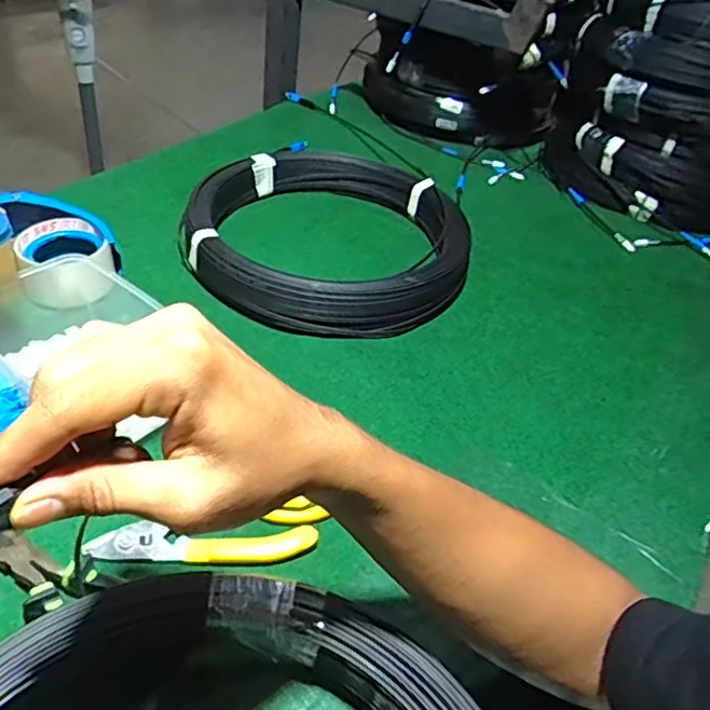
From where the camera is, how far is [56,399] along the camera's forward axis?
213 millimetres

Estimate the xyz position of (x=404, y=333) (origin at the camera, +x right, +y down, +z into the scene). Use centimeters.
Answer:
(4.8, -2.1, 63.6)

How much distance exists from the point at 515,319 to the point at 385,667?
0.417 meters

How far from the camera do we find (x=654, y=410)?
594 millimetres

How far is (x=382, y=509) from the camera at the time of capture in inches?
11.31

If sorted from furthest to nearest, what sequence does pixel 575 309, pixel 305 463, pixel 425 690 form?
pixel 575 309 > pixel 425 690 > pixel 305 463

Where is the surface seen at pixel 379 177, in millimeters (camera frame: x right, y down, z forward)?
(30, -217, 798)

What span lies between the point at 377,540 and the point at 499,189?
68.8cm

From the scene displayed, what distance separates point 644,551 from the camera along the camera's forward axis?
477 mm

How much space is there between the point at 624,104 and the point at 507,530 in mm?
665

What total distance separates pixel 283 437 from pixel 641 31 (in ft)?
2.469

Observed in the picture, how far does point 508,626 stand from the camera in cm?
32.3

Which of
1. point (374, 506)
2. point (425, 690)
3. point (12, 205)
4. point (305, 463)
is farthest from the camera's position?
point (12, 205)

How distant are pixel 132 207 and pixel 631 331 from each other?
54.9 cm

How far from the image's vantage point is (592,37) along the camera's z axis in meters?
0.845

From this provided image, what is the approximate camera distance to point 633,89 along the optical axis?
778 millimetres

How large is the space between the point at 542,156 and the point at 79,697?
86.7cm

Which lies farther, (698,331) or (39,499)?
(698,331)

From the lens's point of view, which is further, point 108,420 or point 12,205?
point 12,205

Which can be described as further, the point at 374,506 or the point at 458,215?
the point at 458,215

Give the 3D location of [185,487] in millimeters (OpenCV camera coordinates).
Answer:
(-60, 46, 228)

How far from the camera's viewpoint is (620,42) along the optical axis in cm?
77.9

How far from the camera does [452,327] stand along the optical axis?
0.659 m
